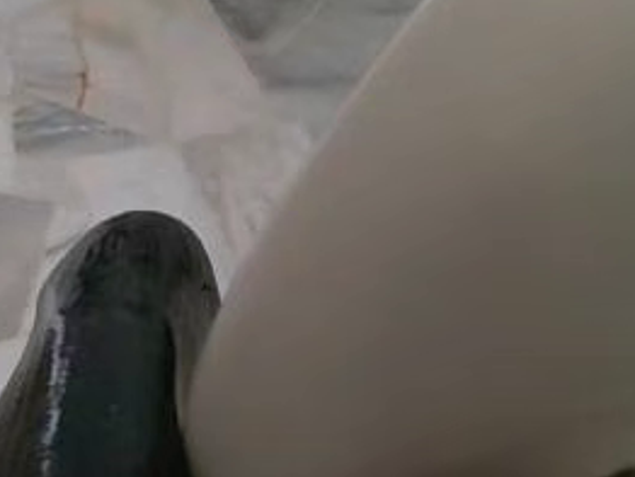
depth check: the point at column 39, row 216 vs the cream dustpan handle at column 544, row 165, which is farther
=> The point at column 39, row 216 is further away.
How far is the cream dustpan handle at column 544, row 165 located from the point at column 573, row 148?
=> It's about 0.3 cm.
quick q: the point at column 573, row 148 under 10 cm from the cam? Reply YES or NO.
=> YES
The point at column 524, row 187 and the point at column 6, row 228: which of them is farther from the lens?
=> The point at column 6, row 228 is the farther one.
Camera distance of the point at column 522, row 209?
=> Depth: 8.6 cm.
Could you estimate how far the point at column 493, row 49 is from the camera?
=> That's 8.8 cm.
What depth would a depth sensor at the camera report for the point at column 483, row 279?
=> The camera is 8.9 cm from the point at column 483, row 279.
